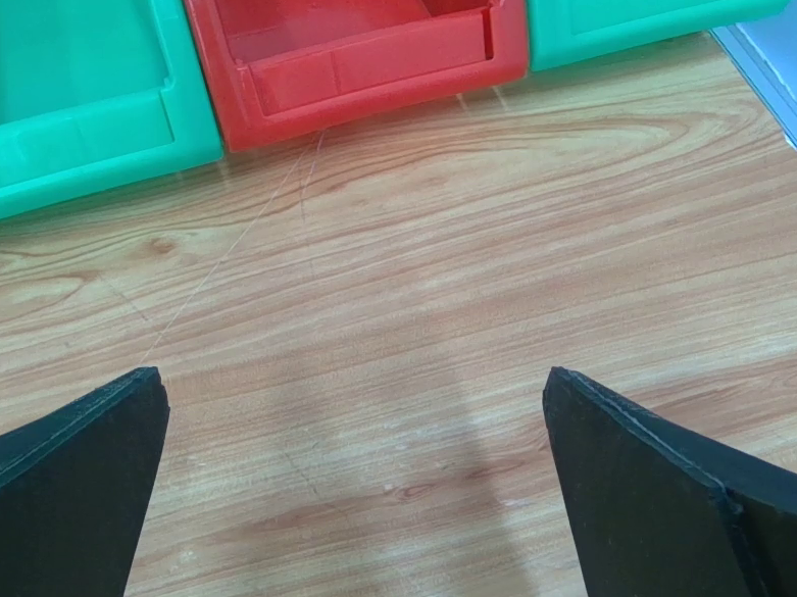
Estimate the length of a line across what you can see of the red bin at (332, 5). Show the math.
Real size ≈ 12.1 cm
Edge pixels: (198, 49), (527, 49)
Size in the image = 527 - 198 = 329 px
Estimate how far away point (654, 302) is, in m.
0.239
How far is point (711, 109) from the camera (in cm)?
28.2
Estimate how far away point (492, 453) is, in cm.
21.3
